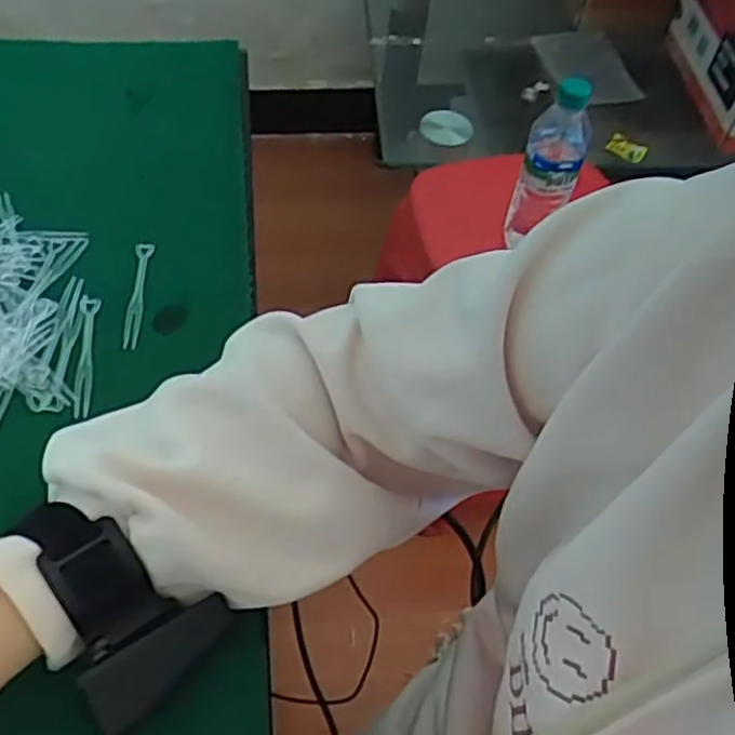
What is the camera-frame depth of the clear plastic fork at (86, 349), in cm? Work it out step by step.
Edges: (91, 298), (82, 418)
Actual size across the line of sight ≈ 7.3 cm
Size in the image = √((91 − 82)² + (418 − 298)²) = 120 px
Focal length ≈ 780 px
Distance = focal length × actual size ÷ size in the image = 780 × 7.3 ÷ 120 = 47.5 cm
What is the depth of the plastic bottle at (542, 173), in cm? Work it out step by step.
Edges: (561, 82), (514, 246)
Actual size across the line of sight ≈ 19.6 cm
Size in the image = √((561 − 514)² + (246 − 82)²) = 171 px
Distance = focal length × actual size ÷ size in the image = 780 × 19.6 ÷ 171 = 89.4 cm
